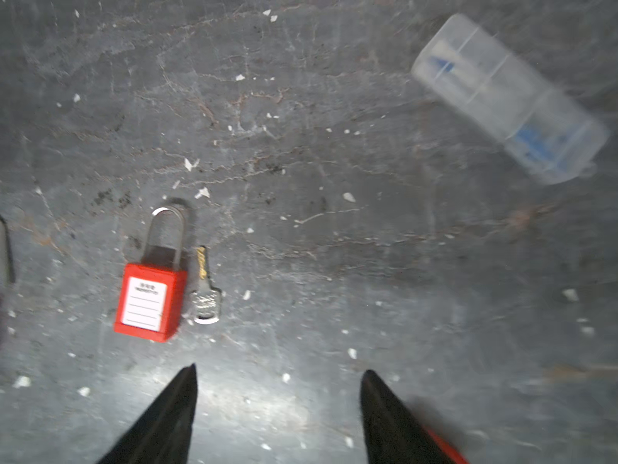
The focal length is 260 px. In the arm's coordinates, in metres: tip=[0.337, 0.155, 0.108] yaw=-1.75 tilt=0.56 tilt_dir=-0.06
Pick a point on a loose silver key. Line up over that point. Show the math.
Loose silver key: pixel (204, 294)
Where the gripper would land: (285, 317)
Gap right in the image ≈ -0.061 m
Gap up in the image ≈ 0.015 m
Image right, in the arm's axes = (cos(yaw), sin(yaw)) = (cos(-1.75), sin(-1.75)) = (-0.178, -0.984)
Image up, in the arm's axes = (-sin(yaw), cos(yaw)) = (0.984, -0.178)
Move = gap right × image right + gap up × image up = -0.061 × (-0.178, -0.984) + 0.015 × (0.984, -0.178) = (0.026, 0.057) m
Target = tip + move = (0.337, 0.155) + (0.026, 0.057) = (0.363, 0.212) m
Length of the move = √(0.026² + 0.057²) = 0.063 m
Already lined up (within 0.02 m)? 0.063 ≥ 0.02, so no
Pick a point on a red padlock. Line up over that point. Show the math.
Red padlock: pixel (151, 305)
Where the gripper would land: (285, 317)
Gap right in the image ≈ -0.091 m
Gap up in the image ≈ 0.011 m
Image right, in the arm's axes = (cos(yaw), sin(yaw)) = (cos(-1.75), sin(-1.75)) = (-0.178, -0.984)
Image up, in the arm's axes = (-sin(yaw), cos(yaw)) = (0.984, -0.178)
Move = gap right × image right + gap up × image up = -0.091 × (-0.178, -0.984) + 0.011 × (0.984, -0.178) = (0.027, 0.088) m
Target = tip + move = (0.337, 0.155) + (0.027, 0.088) = (0.364, 0.243) m
Length of the move = √(0.027² + 0.088²) = 0.092 m
Already lined up (within 0.02 m)? 0.092 ≥ 0.02, so no
